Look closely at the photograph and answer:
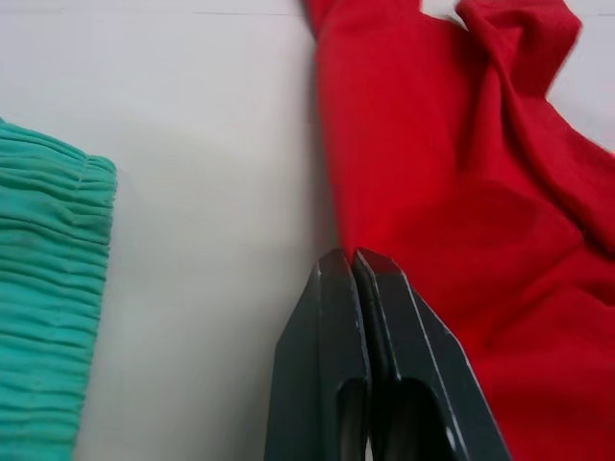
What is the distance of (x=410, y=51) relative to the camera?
0.579ft

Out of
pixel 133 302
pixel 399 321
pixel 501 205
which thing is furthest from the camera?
pixel 501 205

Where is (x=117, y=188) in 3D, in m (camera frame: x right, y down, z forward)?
(-0.054, -0.011, 0.106)

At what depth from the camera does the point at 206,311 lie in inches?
3.71

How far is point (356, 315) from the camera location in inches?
2.49

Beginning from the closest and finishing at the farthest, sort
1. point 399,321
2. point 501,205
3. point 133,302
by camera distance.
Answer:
point 399,321 → point 133,302 → point 501,205

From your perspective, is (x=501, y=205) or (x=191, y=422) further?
(x=501, y=205)

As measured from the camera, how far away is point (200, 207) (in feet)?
0.36

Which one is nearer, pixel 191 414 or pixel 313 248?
pixel 191 414

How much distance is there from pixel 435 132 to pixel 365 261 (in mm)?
94

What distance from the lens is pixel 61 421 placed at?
0.234 feet

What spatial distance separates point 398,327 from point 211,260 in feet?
0.19

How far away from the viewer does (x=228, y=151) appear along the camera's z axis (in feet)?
0.41

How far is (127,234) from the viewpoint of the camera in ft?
0.33

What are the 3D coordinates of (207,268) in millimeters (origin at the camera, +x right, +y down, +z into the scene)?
(-27, 10, 101)

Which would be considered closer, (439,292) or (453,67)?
(439,292)

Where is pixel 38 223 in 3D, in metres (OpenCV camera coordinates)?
(-0.059, -0.001, 0.082)

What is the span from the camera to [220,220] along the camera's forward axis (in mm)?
110

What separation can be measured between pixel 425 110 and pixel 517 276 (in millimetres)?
79

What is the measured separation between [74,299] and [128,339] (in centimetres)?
1.5

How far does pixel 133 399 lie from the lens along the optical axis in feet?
0.26

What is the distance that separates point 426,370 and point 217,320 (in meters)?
0.05

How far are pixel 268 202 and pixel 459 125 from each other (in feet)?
0.32
